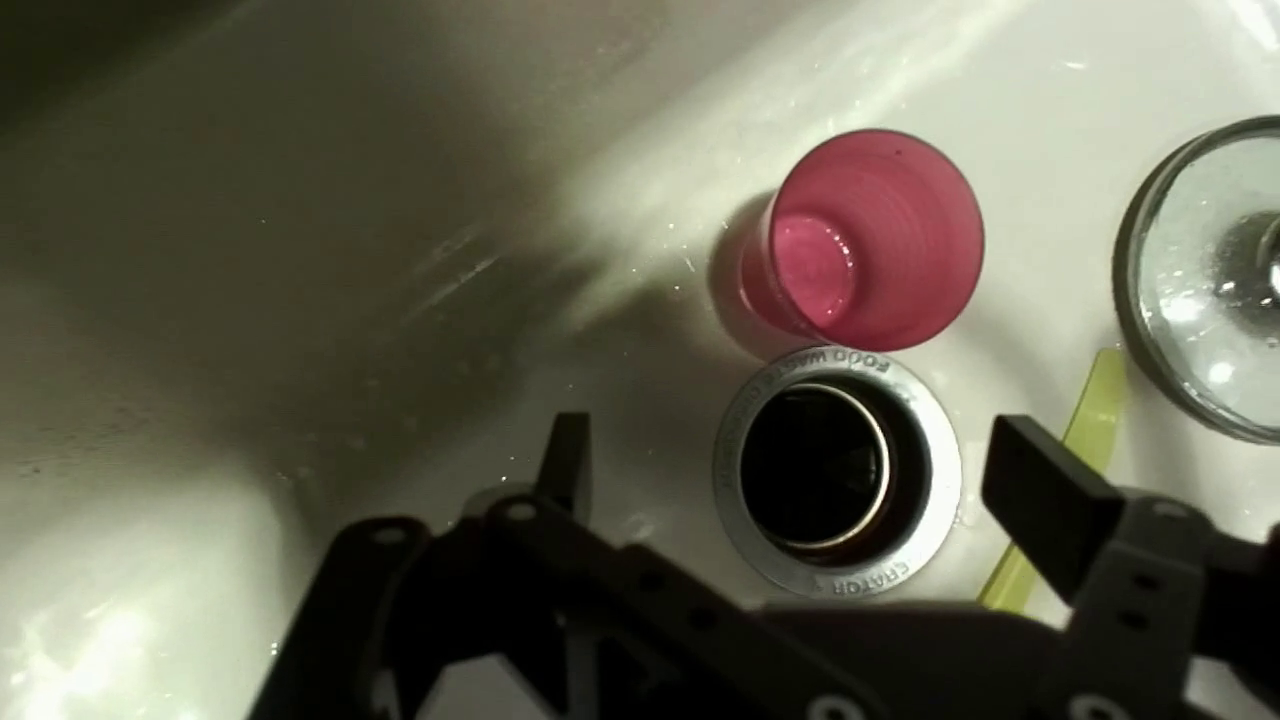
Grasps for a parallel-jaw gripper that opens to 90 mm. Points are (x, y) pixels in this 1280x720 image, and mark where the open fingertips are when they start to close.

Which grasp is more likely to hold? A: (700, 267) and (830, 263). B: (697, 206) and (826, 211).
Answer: A

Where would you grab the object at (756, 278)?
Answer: [[739, 295], [800, 275]]

